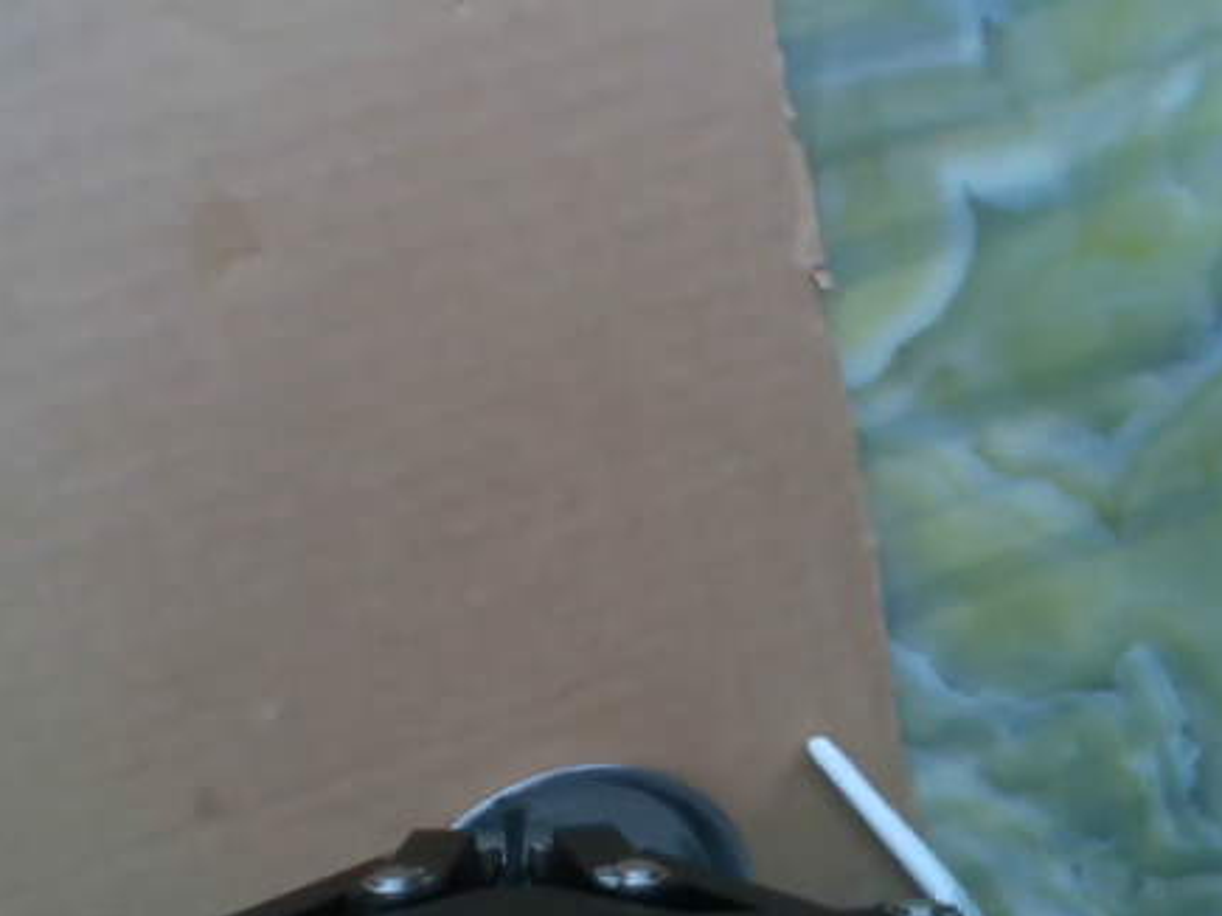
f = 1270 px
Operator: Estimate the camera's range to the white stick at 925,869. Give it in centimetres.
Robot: 23.3 centimetres
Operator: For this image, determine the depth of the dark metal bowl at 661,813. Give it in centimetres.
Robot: 27.1 centimetres
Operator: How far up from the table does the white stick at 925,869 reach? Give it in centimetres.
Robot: 5.6 centimetres
